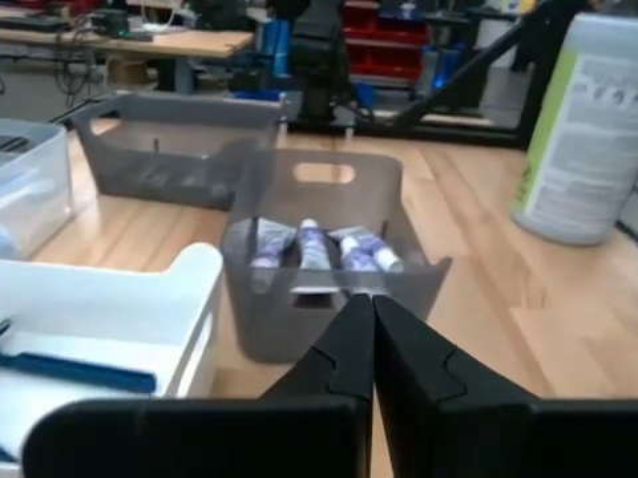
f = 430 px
The tall white canister near <602, 120> is at a depth of 38.2 cm.
The photo places the point at <29, 288> at a depth of 27.1 cm.
As the crow flies, the tall white canister near <602, 120> to the point at <447, 100> is 33.6 cm.
The depth of the point at <359, 31> is 373.7 cm.
